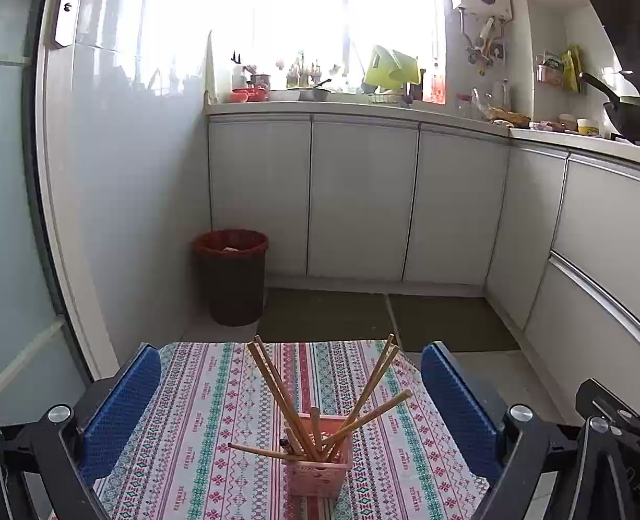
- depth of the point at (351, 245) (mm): 1261
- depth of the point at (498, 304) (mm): 1179
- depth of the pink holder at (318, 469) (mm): 295
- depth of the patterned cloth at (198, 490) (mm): 318
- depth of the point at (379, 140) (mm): 1095
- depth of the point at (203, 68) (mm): 959
